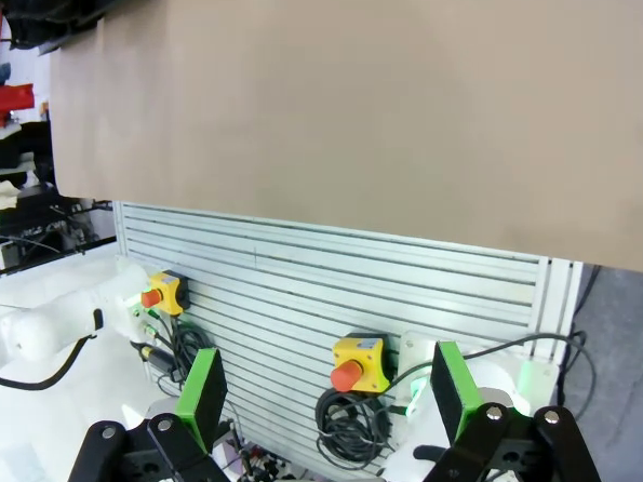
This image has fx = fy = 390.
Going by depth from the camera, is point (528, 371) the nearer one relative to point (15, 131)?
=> Yes.
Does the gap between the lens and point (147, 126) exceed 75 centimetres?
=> No.
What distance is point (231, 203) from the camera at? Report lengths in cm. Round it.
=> 52
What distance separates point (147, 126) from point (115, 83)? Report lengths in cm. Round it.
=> 14
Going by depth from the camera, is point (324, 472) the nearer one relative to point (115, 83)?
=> No.
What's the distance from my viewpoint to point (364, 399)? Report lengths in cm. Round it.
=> 63
